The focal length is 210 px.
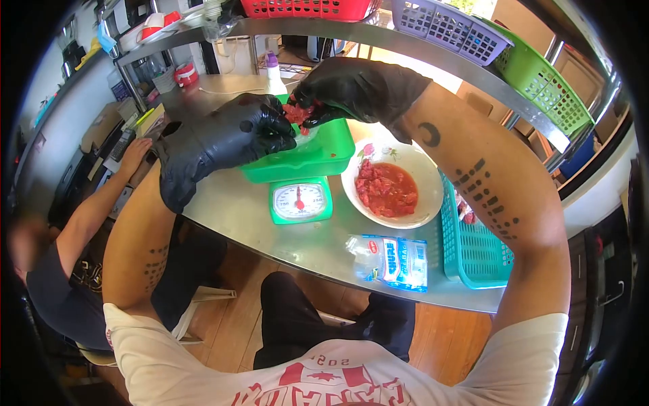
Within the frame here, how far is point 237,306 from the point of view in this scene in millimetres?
1031

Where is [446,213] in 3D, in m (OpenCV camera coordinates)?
(0.268, 0.017, 0.407)

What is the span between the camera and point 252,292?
42.17 inches

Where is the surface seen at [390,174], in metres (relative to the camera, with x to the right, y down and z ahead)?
(0.147, -0.072, 0.457)

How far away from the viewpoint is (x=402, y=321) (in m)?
0.506

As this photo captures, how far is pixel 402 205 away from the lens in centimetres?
41.5

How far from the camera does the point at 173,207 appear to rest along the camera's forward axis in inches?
6.24

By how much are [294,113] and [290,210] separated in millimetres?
194

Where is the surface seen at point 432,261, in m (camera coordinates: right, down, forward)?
(0.245, 0.127, 0.422)

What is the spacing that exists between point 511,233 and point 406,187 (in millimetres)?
327

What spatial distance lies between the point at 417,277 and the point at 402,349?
0.925 ft

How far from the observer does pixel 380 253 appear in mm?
350

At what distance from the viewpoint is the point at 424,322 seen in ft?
3.319

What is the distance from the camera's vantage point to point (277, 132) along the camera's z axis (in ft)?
0.717

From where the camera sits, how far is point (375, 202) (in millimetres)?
420
